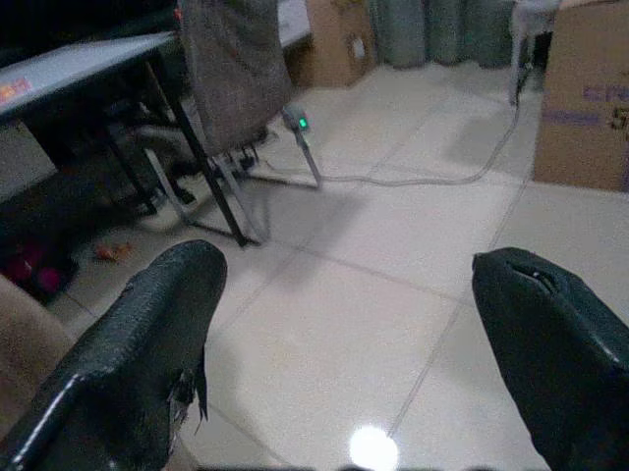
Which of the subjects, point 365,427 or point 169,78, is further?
point 169,78

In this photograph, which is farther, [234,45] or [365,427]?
[234,45]

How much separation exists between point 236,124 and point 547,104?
0.912m

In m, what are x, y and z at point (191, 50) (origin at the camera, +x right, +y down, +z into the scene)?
(-0.318, -0.465, 1.003)

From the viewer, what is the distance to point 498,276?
8.6cm

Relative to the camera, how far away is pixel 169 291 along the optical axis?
2.84 inches

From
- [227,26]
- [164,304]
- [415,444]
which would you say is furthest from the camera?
[227,26]

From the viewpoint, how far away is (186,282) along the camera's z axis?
0.254 feet

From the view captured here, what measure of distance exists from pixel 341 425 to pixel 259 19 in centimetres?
104.3

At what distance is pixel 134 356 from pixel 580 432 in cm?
7.2

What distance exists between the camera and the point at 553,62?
1.069 meters

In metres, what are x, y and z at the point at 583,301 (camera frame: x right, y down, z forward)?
(0.045, 0.011, 0.068)

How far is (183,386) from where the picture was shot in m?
0.075

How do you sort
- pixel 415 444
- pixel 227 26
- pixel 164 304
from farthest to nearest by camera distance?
pixel 227 26 > pixel 415 444 > pixel 164 304

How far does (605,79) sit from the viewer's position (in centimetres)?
102.9

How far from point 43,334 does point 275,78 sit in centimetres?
97.8

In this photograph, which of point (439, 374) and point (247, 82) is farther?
point (247, 82)

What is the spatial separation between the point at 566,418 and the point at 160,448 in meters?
0.070

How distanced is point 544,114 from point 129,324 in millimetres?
1362

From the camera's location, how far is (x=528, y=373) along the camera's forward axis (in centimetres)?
7.8

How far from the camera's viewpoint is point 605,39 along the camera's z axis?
97.6 cm

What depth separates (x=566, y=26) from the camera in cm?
100.0

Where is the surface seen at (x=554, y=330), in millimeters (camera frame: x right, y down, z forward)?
(41, 17, 69)
